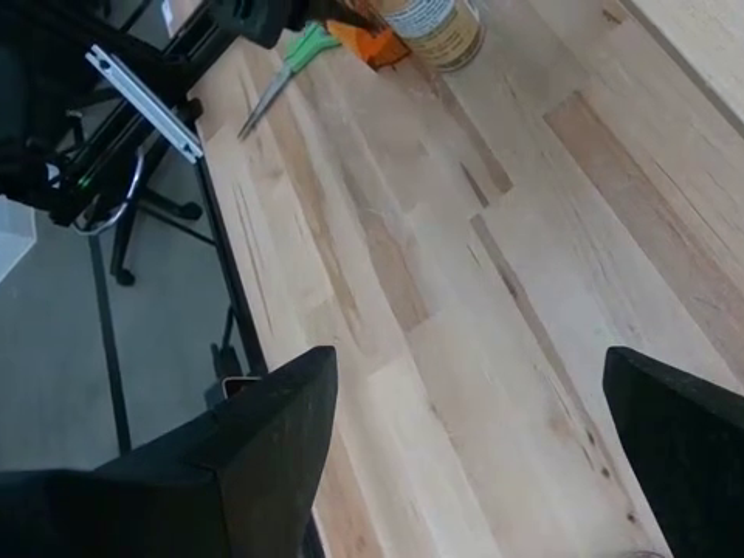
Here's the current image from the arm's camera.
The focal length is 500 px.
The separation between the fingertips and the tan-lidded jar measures 33.2 centimetres.
